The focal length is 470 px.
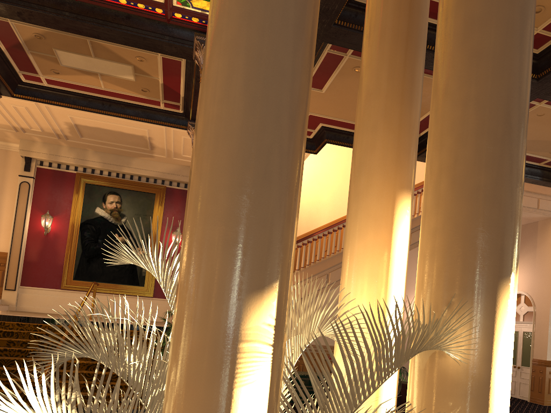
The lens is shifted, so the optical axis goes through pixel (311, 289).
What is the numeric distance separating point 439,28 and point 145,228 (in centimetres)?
1371

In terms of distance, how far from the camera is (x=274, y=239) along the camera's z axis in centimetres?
135

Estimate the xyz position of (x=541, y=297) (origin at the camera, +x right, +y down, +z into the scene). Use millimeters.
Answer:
(7105, 243, 14491)

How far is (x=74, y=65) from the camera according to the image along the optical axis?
8.55m

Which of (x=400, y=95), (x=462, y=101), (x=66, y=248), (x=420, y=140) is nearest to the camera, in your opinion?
(x=462, y=101)

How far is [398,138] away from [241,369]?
1600 millimetres

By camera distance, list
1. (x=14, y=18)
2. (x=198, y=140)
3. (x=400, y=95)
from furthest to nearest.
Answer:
1. (x=14, y=18)
2. (x=400, y=95)
3. (x=198, y=140)

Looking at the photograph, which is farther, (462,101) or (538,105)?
(538,105)

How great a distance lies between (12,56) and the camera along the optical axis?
8.40 m

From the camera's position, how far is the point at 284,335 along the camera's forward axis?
1425 mm

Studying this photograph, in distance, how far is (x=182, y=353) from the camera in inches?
51.8

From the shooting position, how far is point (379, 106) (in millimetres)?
2408

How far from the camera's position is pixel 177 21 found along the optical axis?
6925 mm

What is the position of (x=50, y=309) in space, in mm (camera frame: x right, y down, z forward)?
(-7491, 565, 13415)

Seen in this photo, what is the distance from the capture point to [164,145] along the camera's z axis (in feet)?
41.4

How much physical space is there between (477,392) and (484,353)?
130 millimetres

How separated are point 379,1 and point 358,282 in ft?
4.93

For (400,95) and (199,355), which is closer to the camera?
(199,355)

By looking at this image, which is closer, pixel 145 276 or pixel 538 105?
pixel 538 105

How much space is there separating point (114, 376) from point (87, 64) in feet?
18.8

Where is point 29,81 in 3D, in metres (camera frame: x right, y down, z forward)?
(-5.67, -4.14, 9.29)

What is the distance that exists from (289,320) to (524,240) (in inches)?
609

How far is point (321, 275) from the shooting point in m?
12.1
